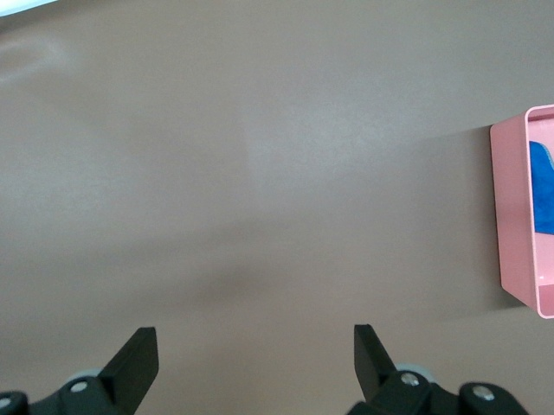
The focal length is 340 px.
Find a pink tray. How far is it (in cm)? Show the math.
Location: (525, 250)
Edge pixels: (521, 114), (521, 300)
Size in pixels = 300 - 114 = 186 px
Physical size: about 29.7 cm
Depth = focal length * physical size / size in pixels = 340 * 29.7 / 186 = 54.3 cm
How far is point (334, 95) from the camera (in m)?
0.584
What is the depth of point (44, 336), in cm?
64.2
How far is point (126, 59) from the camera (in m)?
0.589
